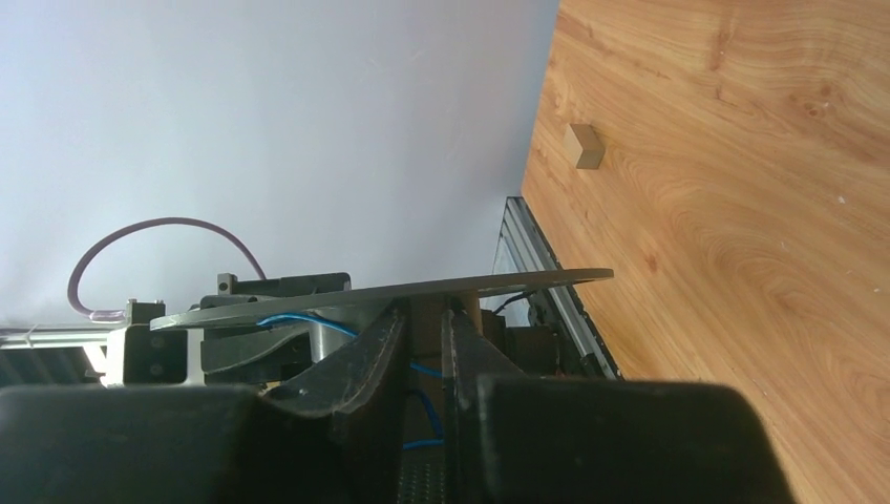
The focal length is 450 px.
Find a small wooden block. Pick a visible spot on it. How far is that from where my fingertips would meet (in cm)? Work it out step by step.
Where the fingertips would meet: pixel (422, 304), depth ≈ 14.9 cm
Small wooden block: pixel (585, 149), depth ≈ 46.1 cm
Ahead = object depth - fingertip depth = 46.1 - 14.9 = 31.2 cm
Right of the fingertips ≈ 15.4 cm
Down from the fingertips ≈ -12.0 cm
Distance = √(ahead² + right² + down²) = √(31.2² + 15.4² + (-12.0)²) = 36.8 cm
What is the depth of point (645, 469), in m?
0.03
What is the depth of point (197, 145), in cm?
67.3
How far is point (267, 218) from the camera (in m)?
0.76
